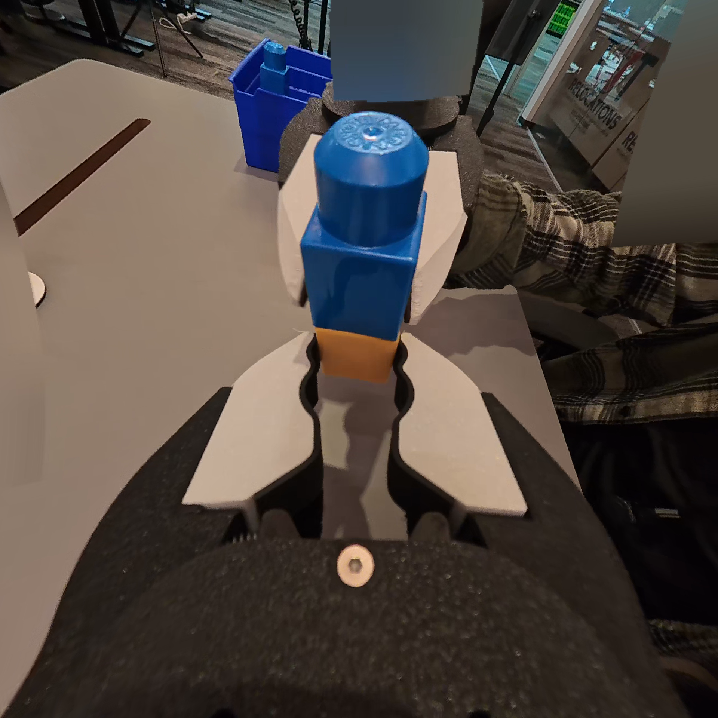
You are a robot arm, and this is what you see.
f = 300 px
Which is more close to camera, the orange mega block located at (355, 357) or the blue mega block located at (361, 279)?
The blue mega block
Which is more close to camera, the blue bin located at (272, 116) or the spot at (152, 57)?
The blue bin located at (272, 116)
Which is more close to camera, the grey table located at (155, 272) or the spot at (268, 130)?
The grey table located at (155, 272)
Which is more close to camera, the spot at (668, 11) or the spot at (76, 510)?
The spot at (76, 510)
Which is more close to camera, the spot at (184, 528) or the spot at (676, 689)?
The spot at (184, 528)
Distance from camera to the spot at (266, 3): does it exceed 1900 mm?
Yep
